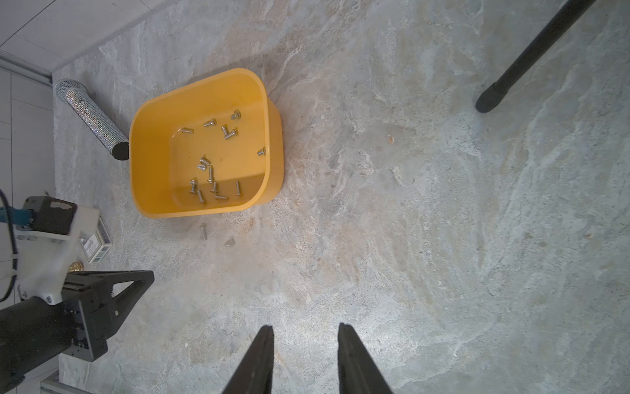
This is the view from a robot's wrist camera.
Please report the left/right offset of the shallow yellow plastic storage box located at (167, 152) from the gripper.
25.5 cm to the left

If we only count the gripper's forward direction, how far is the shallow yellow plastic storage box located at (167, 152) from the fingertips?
33.8 cm

